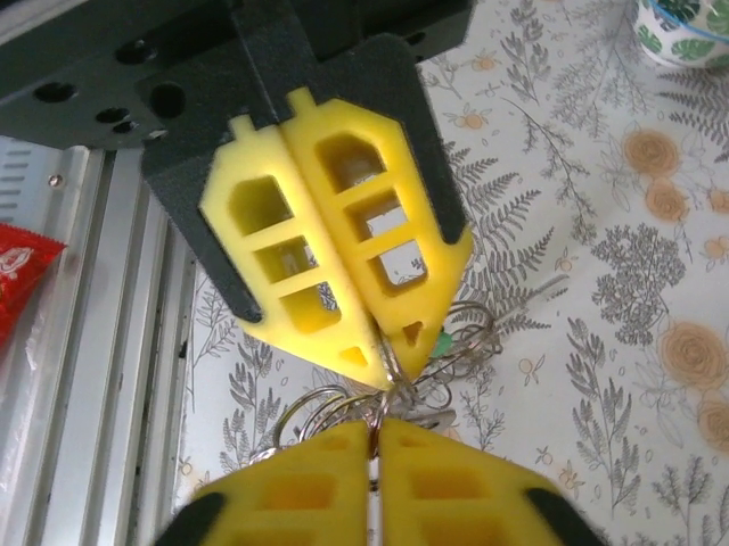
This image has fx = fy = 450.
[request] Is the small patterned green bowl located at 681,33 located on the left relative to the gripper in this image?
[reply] No.
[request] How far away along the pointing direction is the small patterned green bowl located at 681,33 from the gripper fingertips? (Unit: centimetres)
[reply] It's 26.7 cm.
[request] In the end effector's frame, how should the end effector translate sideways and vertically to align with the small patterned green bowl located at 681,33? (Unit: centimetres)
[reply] The gripper should go 21.3 cm to the right and 9.3 cm up.
